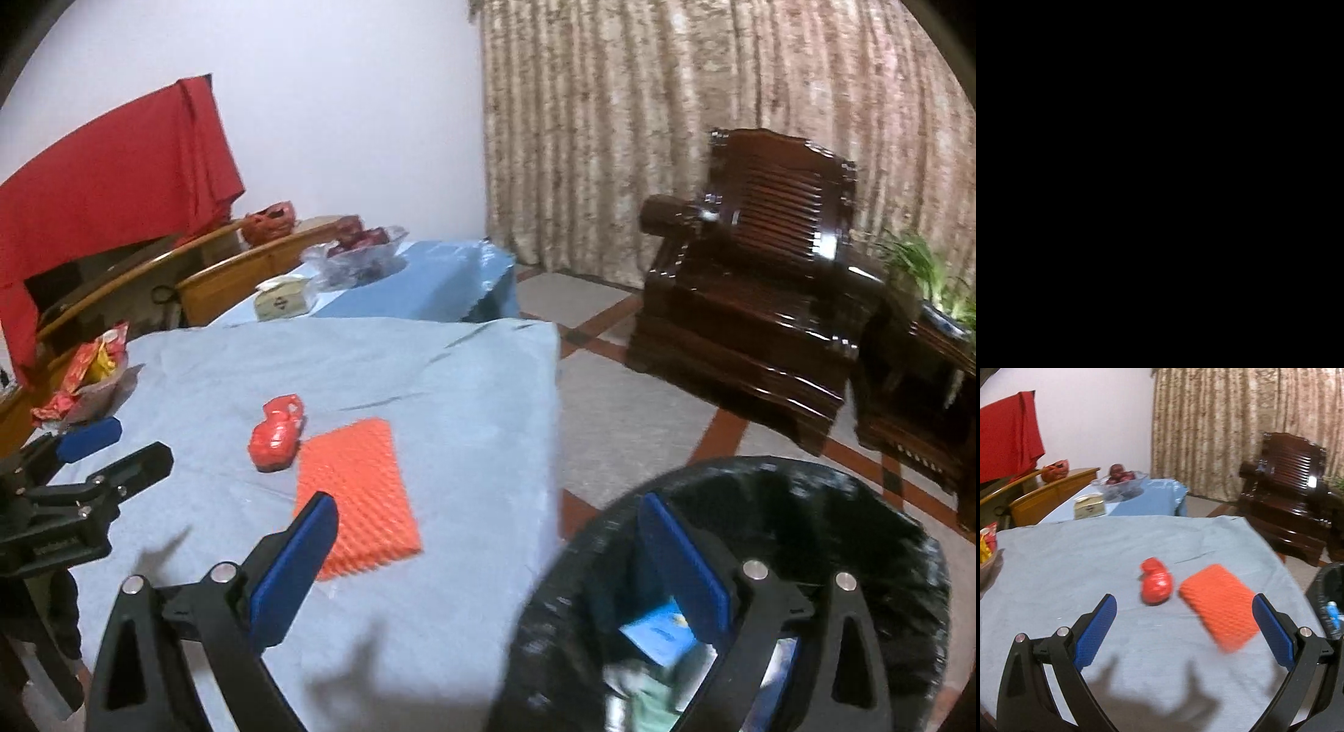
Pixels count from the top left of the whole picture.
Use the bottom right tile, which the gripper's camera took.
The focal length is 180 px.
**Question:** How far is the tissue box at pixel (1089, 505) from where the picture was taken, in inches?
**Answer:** Roughly 20.5 inches from the viewpoint.

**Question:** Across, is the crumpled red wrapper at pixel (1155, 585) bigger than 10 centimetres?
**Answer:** nope

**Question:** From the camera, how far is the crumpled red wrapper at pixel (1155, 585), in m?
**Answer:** I'd estimate 0.263 metres.

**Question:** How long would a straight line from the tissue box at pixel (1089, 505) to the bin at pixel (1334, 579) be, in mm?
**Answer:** That's roughly 758 millimetres.

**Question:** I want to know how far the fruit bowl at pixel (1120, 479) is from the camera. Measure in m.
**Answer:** Close to 0.674 metres.

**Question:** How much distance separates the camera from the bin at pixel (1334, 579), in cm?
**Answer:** The bin at pixel (1334, 579) sits about 30.8 centimetres away.

